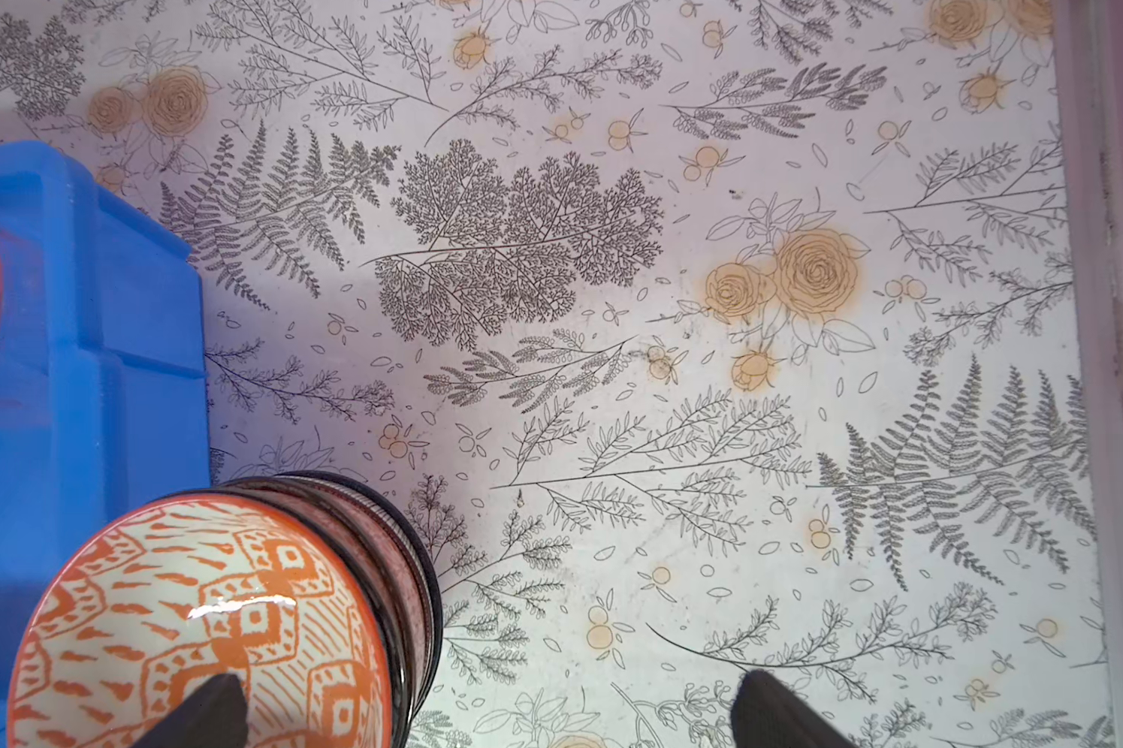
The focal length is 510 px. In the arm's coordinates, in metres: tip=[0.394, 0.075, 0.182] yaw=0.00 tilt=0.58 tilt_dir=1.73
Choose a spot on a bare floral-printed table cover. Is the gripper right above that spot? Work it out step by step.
Bare floral-printed table cover: at (630, 251)
Spot straight below the gripper: (516, 557)
Gap right in the picture ~ 0.060 m
Gap up in the picture ~ 0.149 m
Picture right, in the arm's axes = (cos(yaw), sin(yaw)) = (cos(0.00), sin(0.00)) = (1.000, 0.000)
Picture up, in the arm's axes = (-sin(yaw), cos(yaw)) = (0.000, 1.000)
Move = gap right * picture right + gap up * picture up = 0.060 * (1.000, 0.000) + 0.149 * (0.000, 1.000) = (0.060, 0.149) m
New position = tip + move = (0.394, 0.075) + (0.060, 0.149) = (0.454, 0.224) m
Distance to move = sqrt(0.060**2 + 0.149**2) = 0.161 m
Lined up (within 0.02 m)? 0.161 >= 0.02, so no
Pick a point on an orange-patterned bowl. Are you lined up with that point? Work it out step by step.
Orange-patterned bowl: at (209, 586)
Spot straight below the gripper: (516, 557)
Gap right in the picture ~ -0.114 m
Gap up in the picture ~ 0.000 m
Picture right, in the arm's axes = (cos(yaw), sin(yaw)) = (cos(0.00), sin(0.00)) = (1.000, 0.000)
Picture up, in the arm's axes = (-sin(yaw), cos(yaw)) = (0.000, 1.000)
Move = gap right * picture right + gap up * picture up = -0.114 * (1.000, 0.000) + 0.000 * (0.000, 1.000) = (-0.114, 0.000) m
New position = tip + move = (0.394, 0.075) + (-0.114, 0.000) = (0.280, 0.075) m
Distance to move = sqrt((-0.114)**2 + 0.000**2) = 0.114 m
Lined up (within 0.02 m)? 0.114 >= 0.02, so no
